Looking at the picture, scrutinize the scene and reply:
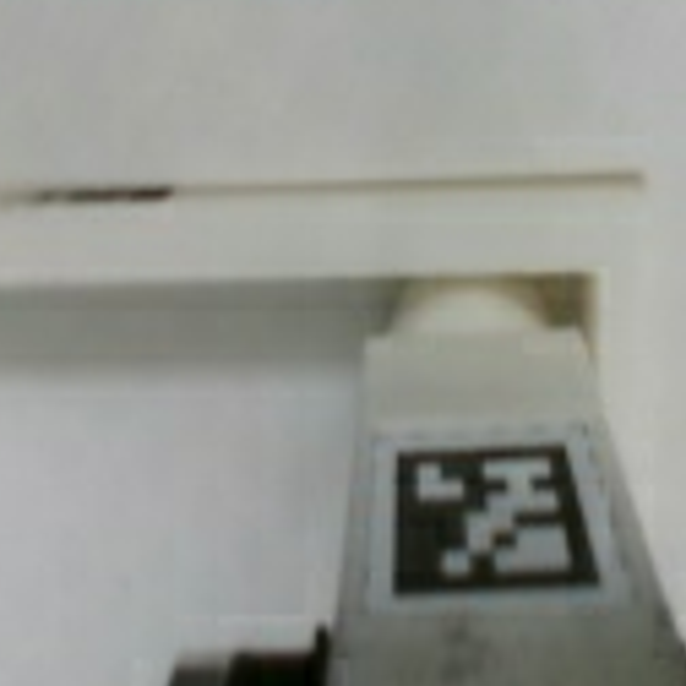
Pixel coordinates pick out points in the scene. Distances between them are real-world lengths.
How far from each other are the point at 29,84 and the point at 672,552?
0.099 metres

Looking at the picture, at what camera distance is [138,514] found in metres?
0.163

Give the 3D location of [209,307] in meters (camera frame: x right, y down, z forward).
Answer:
(-0.023, -0.004, 0.155)

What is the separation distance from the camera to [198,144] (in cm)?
12.5

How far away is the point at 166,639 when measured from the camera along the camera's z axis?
16.6cm

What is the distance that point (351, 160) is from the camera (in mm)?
122

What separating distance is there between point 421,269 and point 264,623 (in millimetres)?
59

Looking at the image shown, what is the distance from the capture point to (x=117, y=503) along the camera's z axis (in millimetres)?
164

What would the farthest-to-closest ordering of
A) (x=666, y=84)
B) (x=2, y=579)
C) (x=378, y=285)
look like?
(x=2, y=579), (x=378, y=285), (x=666, y=84)

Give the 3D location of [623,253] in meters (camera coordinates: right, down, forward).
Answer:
(0.039, -0.007, 0.117)

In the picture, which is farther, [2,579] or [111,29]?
[2,579]

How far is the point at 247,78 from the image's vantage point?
12.2 centimetres

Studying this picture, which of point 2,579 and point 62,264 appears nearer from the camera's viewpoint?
point 62,264

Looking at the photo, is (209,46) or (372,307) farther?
(372,307)

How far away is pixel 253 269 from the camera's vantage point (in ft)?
0.415

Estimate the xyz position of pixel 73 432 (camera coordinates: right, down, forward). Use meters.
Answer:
(-0.048, 0.009, 0.163)

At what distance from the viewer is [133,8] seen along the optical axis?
0.123m

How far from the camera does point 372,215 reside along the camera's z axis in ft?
0.401

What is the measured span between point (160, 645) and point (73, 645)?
0.054 feet

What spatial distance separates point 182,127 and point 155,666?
67 mm

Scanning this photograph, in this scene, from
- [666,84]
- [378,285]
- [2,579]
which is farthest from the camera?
[2,579]

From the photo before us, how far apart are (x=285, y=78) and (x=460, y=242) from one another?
0.091 feet

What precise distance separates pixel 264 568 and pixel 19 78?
0.064m
